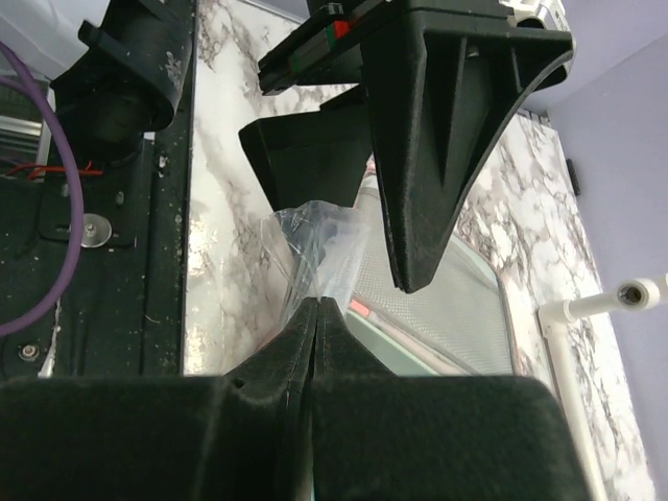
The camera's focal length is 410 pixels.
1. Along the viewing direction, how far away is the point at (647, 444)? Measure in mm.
Roughly 654 mm from the viewpoint.
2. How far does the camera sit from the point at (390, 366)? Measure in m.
It's about 0.378 m away.
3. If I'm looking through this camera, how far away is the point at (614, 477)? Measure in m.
Maybe 0.586 m.
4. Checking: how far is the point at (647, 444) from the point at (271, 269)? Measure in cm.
Close to 68.1 cm.
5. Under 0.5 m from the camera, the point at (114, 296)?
yes
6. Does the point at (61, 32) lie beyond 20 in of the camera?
no
